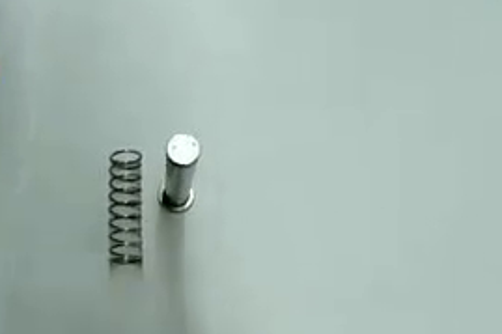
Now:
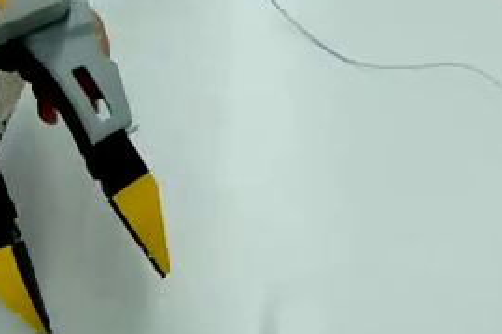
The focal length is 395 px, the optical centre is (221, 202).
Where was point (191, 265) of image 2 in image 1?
[71, 103]
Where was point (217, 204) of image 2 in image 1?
[100, 35]
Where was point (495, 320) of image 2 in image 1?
[467, 154]
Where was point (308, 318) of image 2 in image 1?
[223, 147]
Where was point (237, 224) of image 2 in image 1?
[125, 52]
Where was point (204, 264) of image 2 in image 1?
[86, 98]
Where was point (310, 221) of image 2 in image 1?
[215, 40]
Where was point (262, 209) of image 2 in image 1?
[154, 34]
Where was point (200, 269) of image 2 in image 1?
[82, 105]
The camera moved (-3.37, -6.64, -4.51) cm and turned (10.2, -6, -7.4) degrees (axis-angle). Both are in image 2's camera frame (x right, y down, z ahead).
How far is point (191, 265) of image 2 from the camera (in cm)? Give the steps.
Same point in image 1: (71, 103)
Lens distortion: too large to triangulate
Depth by eye ≈ 25.3 cm
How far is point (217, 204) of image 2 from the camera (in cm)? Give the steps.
Same point in image 1: (100, 35)
Lens distortion: too large to triangulate
Depth by eye ≈ 27.3 cm
